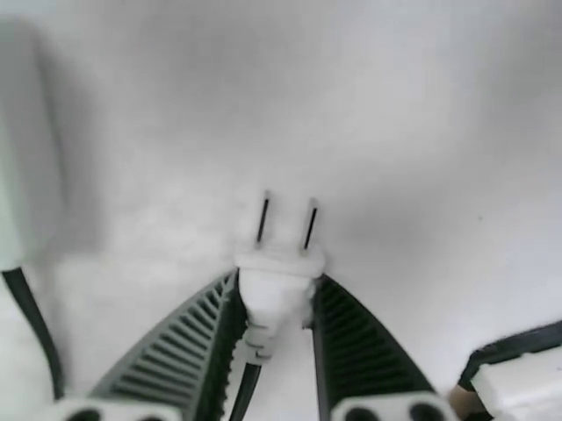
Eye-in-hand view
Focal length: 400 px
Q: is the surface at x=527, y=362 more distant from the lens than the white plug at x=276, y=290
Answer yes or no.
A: yes
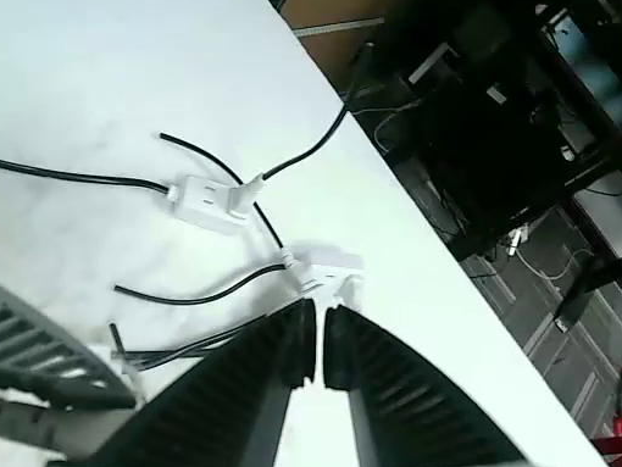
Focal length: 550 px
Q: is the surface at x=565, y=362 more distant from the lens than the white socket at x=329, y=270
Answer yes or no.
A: yes
